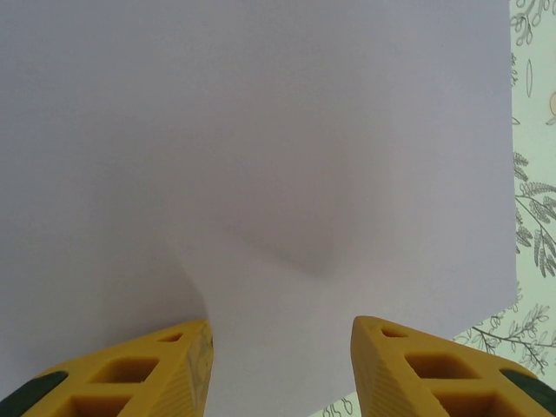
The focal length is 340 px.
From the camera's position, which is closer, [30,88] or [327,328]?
[30,88]

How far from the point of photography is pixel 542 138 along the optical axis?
0.14 m

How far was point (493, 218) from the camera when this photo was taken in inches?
5.32

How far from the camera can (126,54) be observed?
0.08m

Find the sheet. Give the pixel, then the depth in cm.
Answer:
(261, 130), 9.2 cm

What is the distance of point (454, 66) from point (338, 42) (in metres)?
0.05

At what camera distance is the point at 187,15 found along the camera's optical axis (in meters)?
0.08

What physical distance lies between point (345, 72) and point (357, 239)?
5.1 centimetres

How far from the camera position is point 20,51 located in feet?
0.23

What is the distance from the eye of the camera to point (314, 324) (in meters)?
0.11

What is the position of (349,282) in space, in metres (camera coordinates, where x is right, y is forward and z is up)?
(0.024, 0.111, -0.024)

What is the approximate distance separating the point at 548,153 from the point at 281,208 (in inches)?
4.95

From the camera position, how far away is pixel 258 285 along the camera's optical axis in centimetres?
9.8

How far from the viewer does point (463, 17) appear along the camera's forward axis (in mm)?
115

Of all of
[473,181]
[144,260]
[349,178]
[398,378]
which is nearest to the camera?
[398,378]

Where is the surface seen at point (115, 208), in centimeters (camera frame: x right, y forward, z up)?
(-3.7, 8.0, 0.0)

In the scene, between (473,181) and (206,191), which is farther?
(473,181)

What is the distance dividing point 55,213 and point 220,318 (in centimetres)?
4.9
